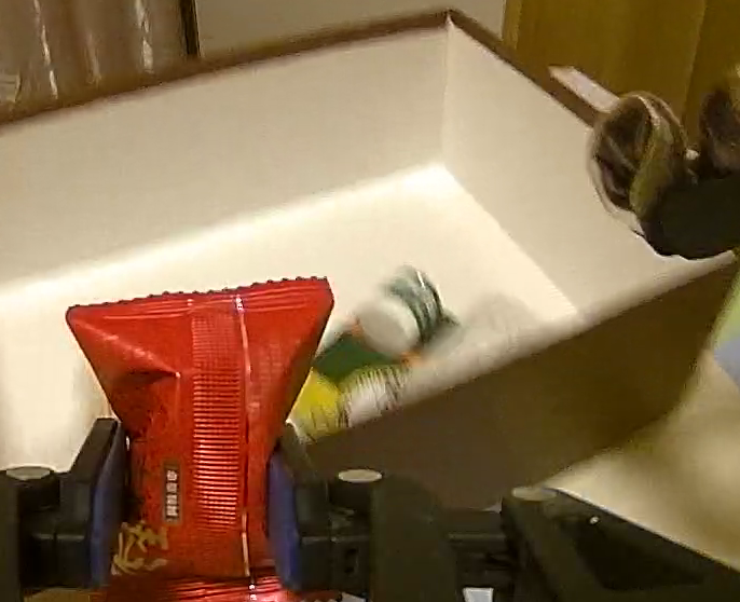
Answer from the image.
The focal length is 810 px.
From the lens, pixel (228,443) is about 5 inches away.
Relative to pixel (657,551), pixel (738,275) is further back by 9 inches.
Of pixel (714,117) and pixel (440,39), the one sitting further away is pixel (440,39).
From the camera's viewpoint, the farther of pixel (26,138) and pixel (215,142) is pixel (215,142).
The Euclidean distance from pixel (440,39) to pixel (215,142) measures 6 inches.
